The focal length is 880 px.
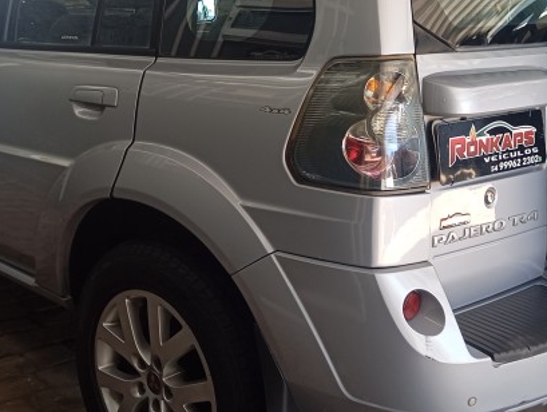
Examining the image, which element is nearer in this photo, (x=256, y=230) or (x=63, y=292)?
(x=256, y=230)

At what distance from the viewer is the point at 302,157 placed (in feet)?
7.13

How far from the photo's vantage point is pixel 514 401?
89.7 inches

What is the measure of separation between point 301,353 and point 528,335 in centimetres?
59

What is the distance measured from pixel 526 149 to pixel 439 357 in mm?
656

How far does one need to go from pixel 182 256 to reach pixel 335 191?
0.58 m

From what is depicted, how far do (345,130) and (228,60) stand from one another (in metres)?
0.47

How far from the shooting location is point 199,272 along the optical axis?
2452mm

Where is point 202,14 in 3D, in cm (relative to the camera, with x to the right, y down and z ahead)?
(-20, -56, 252)

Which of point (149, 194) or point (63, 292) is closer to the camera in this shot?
point (149, 194)

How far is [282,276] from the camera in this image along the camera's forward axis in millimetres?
2218

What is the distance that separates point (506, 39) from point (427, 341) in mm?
893

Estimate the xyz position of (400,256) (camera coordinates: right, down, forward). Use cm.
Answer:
(30, 12, 212)

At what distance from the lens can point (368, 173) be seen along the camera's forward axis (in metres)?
2.10

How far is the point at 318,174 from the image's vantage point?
7.04ft

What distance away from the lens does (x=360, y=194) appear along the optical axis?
82.1 inches

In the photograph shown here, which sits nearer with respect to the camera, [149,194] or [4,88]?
[149,194]

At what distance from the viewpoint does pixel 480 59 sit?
7.65ft

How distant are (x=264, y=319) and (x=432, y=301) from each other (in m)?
0.42

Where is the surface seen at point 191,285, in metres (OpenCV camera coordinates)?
(-0.23, 0.22, 2.43)

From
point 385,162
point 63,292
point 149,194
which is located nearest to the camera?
point 385,162

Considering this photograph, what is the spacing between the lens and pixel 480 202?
7.59ft

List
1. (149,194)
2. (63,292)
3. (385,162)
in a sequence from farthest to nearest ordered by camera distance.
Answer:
(63,292) → (149,194) → (385,162)
